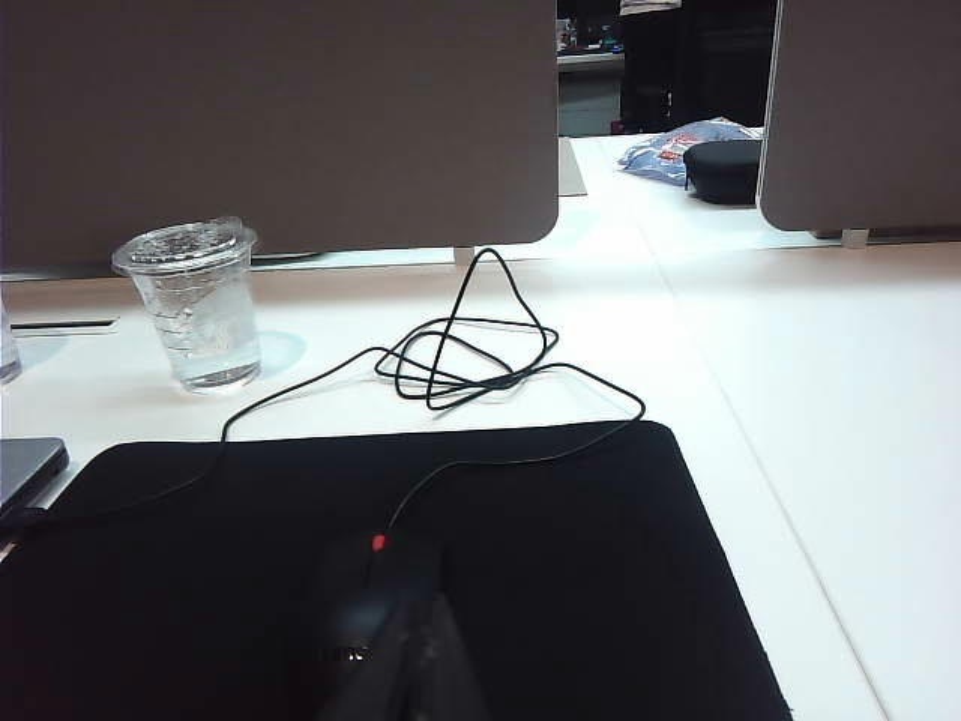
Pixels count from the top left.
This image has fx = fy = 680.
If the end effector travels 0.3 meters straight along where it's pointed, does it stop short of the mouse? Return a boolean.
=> false
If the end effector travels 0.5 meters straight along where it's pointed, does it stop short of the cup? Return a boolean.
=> false
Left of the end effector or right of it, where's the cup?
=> left
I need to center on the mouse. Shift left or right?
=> left
